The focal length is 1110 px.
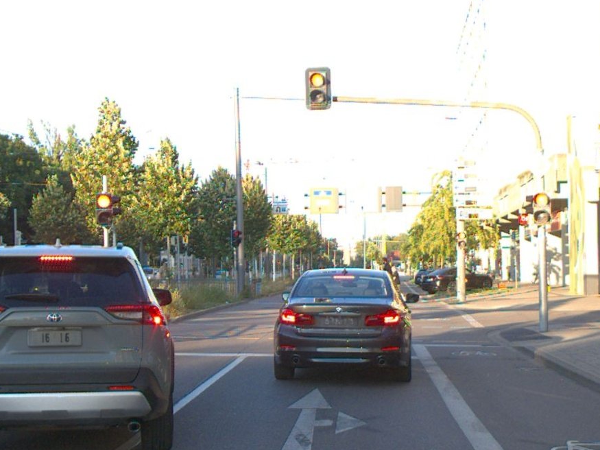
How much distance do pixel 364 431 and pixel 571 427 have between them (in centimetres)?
200

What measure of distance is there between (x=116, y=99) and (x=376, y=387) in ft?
80.2

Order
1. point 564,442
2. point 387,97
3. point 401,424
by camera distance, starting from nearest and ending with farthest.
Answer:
point 564,442 < point 401,424 < point 387,97

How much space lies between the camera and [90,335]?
317 inches

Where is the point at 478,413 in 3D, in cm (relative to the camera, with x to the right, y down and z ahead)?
(184, 186, 1139)

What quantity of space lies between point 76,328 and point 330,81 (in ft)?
61.9

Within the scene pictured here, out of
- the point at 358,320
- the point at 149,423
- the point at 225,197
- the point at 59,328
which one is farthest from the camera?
the point at 225,197

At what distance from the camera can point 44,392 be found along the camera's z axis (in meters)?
7.92

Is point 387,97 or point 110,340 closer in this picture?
point 110,340

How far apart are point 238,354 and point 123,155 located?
1809 cm

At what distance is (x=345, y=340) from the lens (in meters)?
14.1

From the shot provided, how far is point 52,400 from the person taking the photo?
7.94 meters

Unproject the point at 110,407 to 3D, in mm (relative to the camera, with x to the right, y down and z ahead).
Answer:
(-1380, 1268, 8009)

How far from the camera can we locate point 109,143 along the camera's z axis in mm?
35584

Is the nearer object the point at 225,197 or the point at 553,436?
the point at 553,436

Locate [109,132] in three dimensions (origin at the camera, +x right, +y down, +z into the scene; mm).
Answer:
(-6175, -2829, 35919)

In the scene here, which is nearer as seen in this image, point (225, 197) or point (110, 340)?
point (110, 340)

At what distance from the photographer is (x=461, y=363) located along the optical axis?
17273mm

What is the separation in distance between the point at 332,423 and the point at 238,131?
44988 mm

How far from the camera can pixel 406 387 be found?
13.8 m

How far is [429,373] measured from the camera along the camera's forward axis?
1557 cm

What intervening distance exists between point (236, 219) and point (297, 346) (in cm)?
4755

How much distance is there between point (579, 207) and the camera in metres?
52.2
